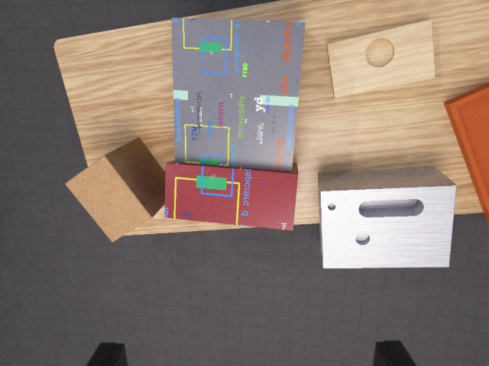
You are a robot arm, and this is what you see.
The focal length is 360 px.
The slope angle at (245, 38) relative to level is 0 degrees.
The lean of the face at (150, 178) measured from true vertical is 0 degrees.
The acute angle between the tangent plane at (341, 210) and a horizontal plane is 0 degrees.
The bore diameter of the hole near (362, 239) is 0.012 m.
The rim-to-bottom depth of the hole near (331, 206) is 0.007 m.
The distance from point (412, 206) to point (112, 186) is 0.261 m.
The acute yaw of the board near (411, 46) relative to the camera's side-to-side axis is 13 degrees.
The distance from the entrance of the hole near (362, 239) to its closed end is 0.008 m.
